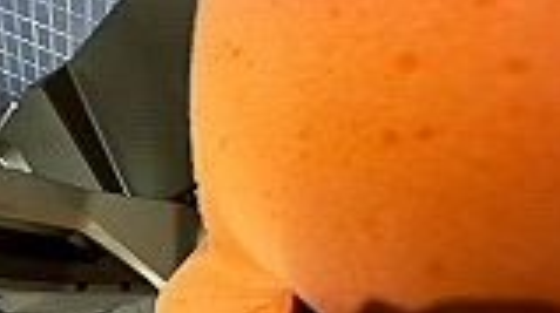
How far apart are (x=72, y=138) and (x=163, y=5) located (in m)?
0.235

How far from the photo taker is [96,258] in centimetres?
24.6

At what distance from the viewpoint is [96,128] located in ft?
1.436

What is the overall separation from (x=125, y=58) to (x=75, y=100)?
11.2 cm

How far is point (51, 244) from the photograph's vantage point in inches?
9.03

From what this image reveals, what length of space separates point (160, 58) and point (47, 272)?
24.6cm

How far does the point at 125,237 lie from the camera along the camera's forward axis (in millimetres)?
245

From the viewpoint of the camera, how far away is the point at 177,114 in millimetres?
366

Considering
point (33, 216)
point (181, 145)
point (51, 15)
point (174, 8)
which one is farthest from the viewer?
point (51, 15)

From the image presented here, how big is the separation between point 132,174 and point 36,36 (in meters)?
0.574

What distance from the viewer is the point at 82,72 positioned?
42.8 cm

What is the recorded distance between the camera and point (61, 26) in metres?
0.695

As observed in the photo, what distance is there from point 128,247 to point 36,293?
63 mm

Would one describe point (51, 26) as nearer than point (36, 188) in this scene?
No

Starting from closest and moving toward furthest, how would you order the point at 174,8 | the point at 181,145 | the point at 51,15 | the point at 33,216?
the point at 33,216
the point at 174,8
the point at 181,145
the point at 51,15

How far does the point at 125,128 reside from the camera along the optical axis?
0.416 meters

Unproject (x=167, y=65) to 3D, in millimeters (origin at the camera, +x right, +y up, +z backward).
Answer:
(-130, 106, -353)

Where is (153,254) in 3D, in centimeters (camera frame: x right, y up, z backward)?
(-10.5, -8.2, -25.3)

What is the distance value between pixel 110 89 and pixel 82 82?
0.193 feet

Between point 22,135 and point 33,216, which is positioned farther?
point 22,135

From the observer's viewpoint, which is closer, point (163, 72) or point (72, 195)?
point (72, 195)

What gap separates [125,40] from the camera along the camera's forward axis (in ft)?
1.246

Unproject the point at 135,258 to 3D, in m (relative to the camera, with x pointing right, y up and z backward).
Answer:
(-0.116, -0.082, -0.244)
